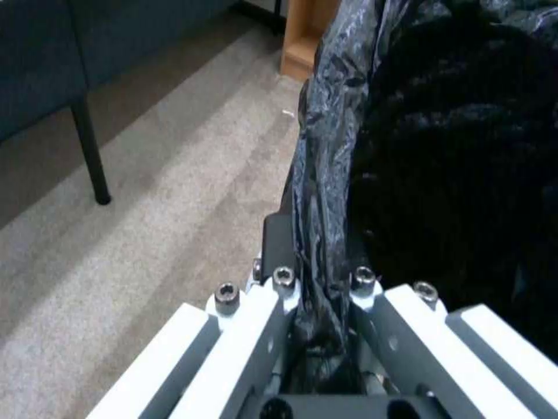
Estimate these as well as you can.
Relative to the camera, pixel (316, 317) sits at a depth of 9.1 centimetres.
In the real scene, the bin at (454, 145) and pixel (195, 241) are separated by 48.0 centimetres, point to point.
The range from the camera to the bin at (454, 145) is 19.9 centimetres.
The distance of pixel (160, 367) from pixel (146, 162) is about 67.8 centimetres.
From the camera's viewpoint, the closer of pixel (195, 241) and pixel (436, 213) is pixel (436, 213).
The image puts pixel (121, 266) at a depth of 51.1 centimetres.
